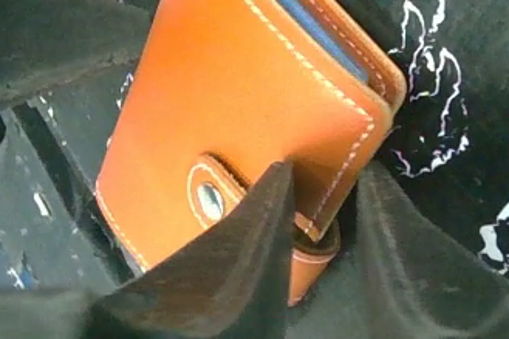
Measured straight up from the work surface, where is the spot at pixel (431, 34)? 0 millimeters.
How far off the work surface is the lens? 120 millimeters.
